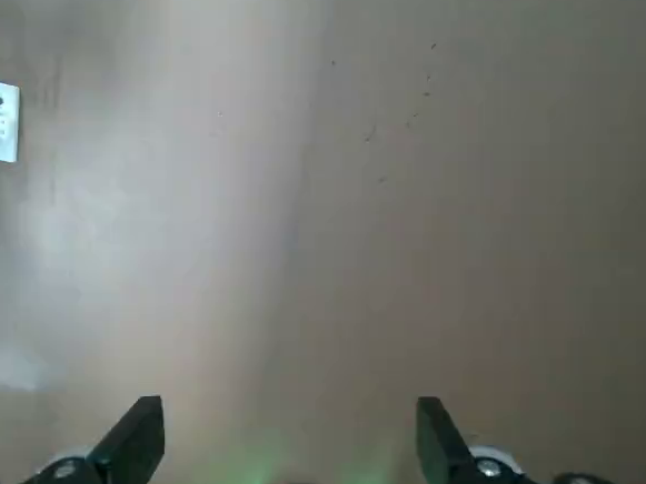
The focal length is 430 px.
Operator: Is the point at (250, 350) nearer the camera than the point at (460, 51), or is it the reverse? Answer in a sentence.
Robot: Looking at the point at (250, 350) and the point at (460, 51), what sits nearer the lens is the point at (460, 51).
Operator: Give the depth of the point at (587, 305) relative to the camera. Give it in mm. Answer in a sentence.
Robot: From where the picture was taken, the point at (587, 305) is about 590 millimetres away.
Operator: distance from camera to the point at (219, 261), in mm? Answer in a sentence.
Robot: The point at (219, 261) lies at roughly 598 millimetres from the camera.
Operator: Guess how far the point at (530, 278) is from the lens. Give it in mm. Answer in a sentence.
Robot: The distance between the camera and the point at (530, 278) comes out to 585 millimetres.
